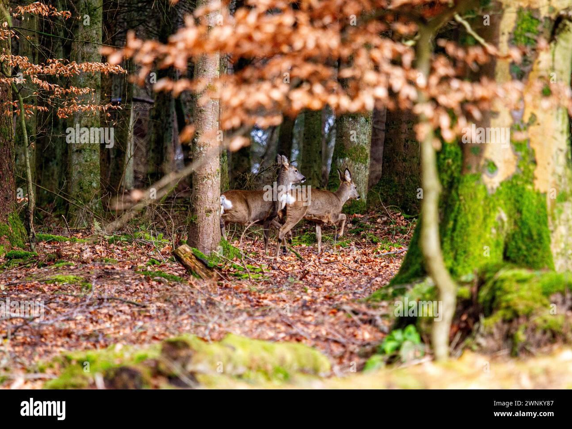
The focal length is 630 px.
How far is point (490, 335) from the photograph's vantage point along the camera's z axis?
16.5 feet

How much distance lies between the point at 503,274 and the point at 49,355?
4.30m

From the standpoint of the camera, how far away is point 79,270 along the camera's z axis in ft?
30.8

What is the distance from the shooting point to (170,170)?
844 inches

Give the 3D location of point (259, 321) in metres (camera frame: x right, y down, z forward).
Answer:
(-0.28, 1.13, 6.64)

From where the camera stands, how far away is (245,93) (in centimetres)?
474

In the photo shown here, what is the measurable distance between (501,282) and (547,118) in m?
1.76

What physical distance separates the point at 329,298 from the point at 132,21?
48.0 feet

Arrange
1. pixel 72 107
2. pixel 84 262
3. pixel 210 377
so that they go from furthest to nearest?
pixel 72 107, pixel 84 262, pixel 210 377

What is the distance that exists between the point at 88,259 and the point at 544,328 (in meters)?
7.50

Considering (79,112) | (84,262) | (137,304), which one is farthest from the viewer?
(79,112)

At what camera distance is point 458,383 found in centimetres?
442

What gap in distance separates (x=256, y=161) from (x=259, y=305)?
22.3 meters

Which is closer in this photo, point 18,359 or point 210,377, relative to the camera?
point 210,377

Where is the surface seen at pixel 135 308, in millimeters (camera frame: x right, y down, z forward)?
(-1800, 1129, 7523)

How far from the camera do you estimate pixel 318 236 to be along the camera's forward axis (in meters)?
13.8

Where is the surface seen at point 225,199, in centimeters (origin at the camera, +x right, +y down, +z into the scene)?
(-131, -33, 1357)

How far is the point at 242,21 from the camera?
4.50 meters

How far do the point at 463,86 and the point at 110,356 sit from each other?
363 cm

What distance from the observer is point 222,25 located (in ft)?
17.9

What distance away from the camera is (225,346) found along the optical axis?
4.92m
